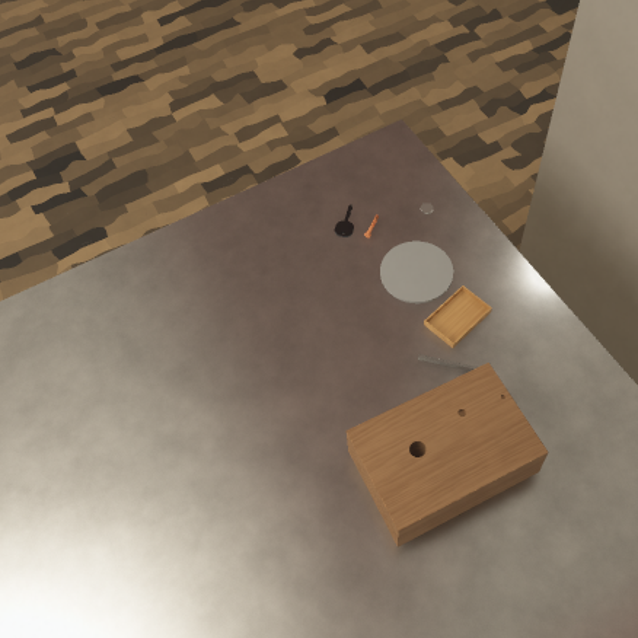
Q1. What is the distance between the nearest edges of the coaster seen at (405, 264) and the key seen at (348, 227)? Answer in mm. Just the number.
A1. 58

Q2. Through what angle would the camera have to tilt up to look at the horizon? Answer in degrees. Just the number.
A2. 59

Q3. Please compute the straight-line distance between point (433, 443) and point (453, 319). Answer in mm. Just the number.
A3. 198

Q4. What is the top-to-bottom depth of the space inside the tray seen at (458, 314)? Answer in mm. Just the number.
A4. 8

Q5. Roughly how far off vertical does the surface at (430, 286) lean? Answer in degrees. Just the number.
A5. 90

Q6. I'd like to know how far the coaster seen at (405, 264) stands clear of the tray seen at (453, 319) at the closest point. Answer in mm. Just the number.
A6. 13

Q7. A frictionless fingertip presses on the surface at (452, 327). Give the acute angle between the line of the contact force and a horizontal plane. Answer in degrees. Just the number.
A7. 89

